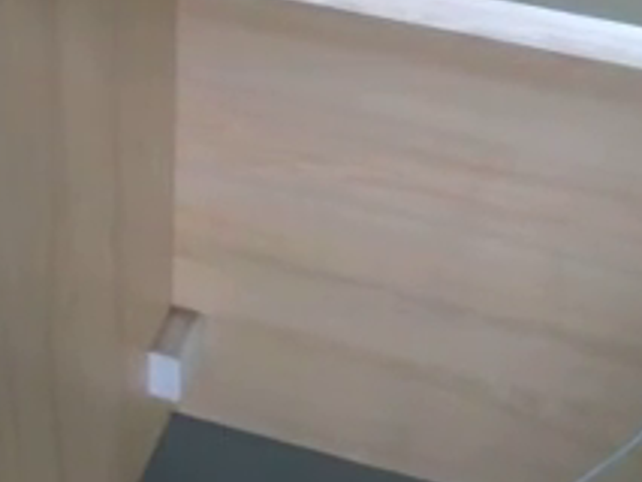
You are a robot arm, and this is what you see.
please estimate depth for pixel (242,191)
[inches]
~44 in

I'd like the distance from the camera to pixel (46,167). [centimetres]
~79 cm

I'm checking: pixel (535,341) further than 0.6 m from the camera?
yep

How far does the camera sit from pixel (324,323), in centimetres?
~124 cm

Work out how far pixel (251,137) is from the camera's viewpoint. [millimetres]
~1067 mm

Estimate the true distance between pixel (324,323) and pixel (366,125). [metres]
~0.31 m

